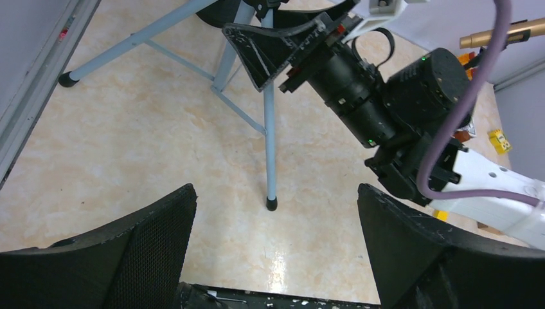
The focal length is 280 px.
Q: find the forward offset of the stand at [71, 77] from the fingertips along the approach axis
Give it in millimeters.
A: 265mm
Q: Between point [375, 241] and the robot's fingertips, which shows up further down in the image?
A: point [375, 241]
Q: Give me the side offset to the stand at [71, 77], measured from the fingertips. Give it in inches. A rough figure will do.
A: 12in to the left
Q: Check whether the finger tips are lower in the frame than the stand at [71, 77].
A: yes
